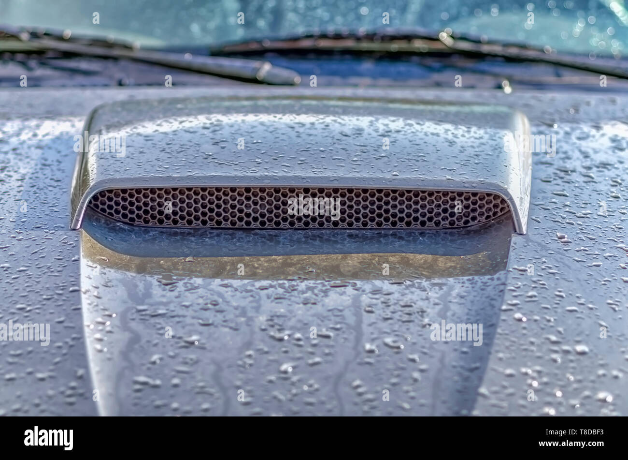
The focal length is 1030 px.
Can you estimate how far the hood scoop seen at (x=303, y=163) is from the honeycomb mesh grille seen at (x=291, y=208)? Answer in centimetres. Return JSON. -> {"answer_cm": 6}
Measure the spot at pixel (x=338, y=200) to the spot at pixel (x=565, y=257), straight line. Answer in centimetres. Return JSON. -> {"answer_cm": 30}
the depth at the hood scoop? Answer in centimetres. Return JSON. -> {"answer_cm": 134}
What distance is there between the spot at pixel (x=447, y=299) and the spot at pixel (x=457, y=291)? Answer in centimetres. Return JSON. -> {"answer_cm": 2}
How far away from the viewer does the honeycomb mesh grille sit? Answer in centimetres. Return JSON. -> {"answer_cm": 133}
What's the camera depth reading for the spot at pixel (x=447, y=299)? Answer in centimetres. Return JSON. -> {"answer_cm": 119}
